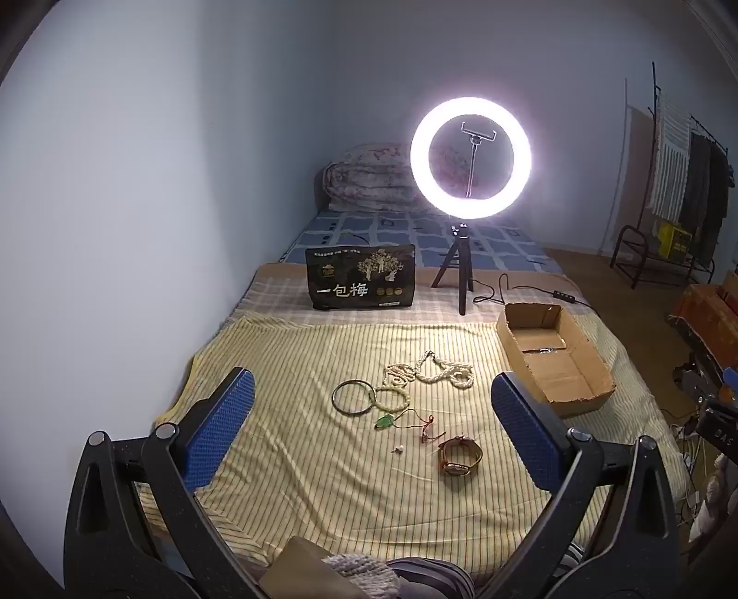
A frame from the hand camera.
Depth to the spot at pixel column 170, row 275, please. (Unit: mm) Roughly 421 millimeters.
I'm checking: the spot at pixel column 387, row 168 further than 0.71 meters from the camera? Yes.
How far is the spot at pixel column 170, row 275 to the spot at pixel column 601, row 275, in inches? Roughly 90.5 inches.
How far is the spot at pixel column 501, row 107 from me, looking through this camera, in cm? Roughly 44.2 centimeters.
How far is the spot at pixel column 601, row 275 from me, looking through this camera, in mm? Roughly 1531 millimeters.
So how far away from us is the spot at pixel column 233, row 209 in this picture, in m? Roughly 0.620 meters.
